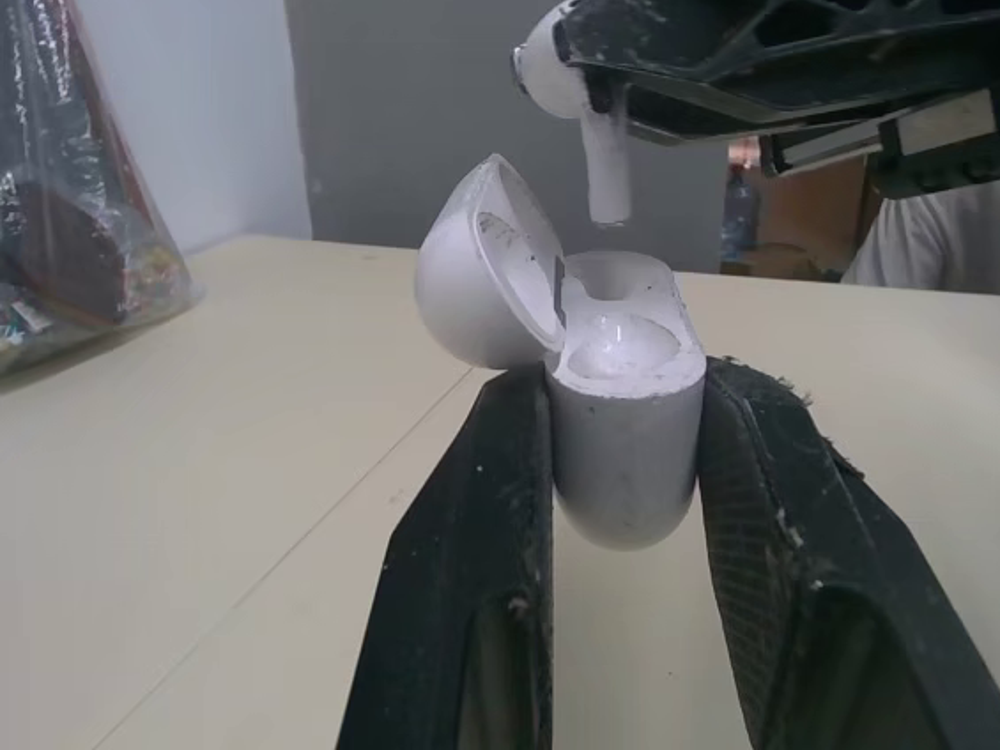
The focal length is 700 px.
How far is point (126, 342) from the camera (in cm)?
48.9
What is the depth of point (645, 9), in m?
0.078
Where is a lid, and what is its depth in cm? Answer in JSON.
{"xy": [489, 267], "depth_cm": 8.6}
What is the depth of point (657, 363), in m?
0.085
